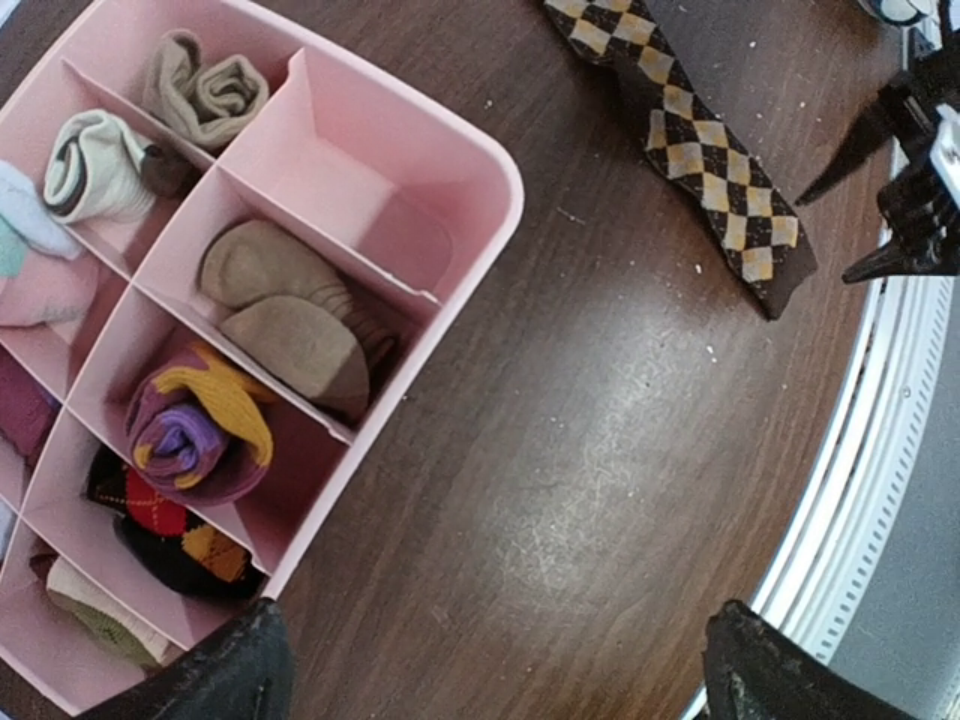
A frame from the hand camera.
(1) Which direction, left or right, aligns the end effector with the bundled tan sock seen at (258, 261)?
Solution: left
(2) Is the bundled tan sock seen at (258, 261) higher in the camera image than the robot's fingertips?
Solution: yes
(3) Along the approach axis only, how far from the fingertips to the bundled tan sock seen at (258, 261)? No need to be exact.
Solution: 15 cm
